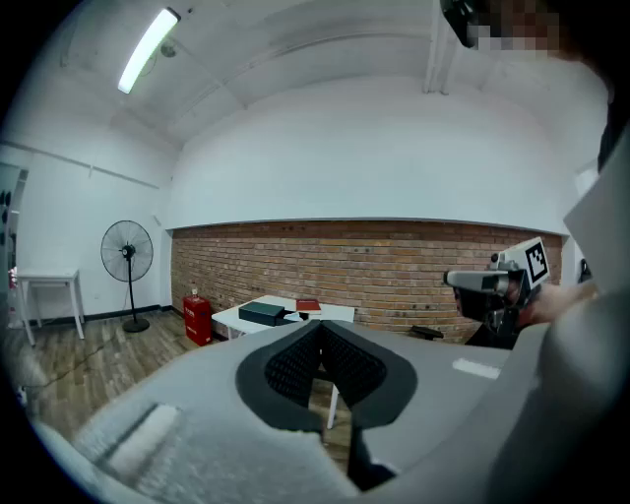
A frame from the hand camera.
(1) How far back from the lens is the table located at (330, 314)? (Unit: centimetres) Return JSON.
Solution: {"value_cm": 97.9}
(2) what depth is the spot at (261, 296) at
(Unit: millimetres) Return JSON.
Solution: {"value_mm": 1367}
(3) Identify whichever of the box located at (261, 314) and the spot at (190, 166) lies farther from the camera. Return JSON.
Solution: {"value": "spot at (190, 166)"}
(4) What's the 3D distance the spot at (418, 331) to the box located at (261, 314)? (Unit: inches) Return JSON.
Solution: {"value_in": 42.4}
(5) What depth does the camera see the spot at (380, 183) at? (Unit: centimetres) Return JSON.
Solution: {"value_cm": 96.3}
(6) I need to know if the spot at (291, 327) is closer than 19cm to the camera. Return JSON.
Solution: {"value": true}
